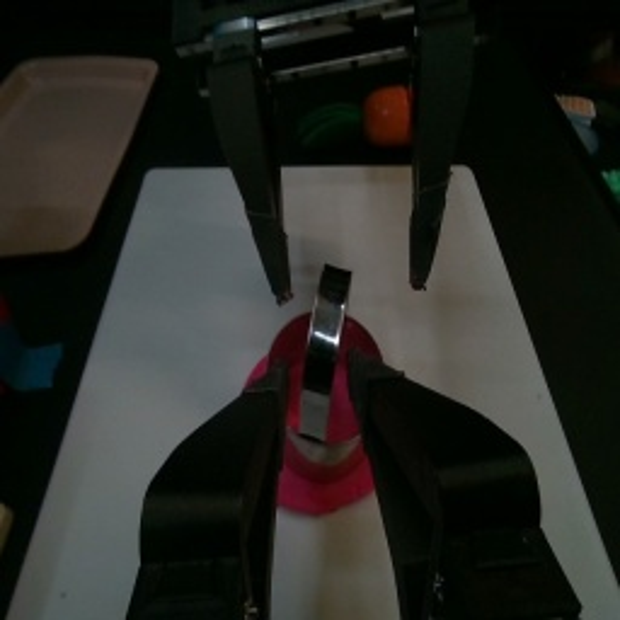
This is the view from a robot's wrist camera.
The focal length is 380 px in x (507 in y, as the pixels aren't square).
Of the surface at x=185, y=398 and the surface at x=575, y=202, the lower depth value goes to the surface at x=185, y=398.
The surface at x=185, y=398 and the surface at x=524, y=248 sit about 26 cm from each other.
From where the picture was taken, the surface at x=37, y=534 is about 19 cm away.
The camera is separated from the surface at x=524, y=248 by 29 cm.
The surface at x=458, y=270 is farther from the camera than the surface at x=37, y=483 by 8 cm.
